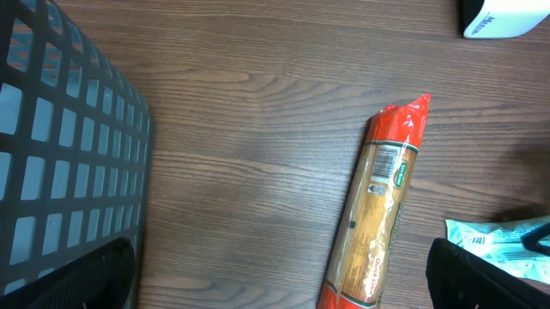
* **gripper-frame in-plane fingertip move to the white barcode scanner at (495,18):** right 28.0 centimetres and up 7.4 centimetres
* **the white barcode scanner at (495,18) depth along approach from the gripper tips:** 32.4 centimetres
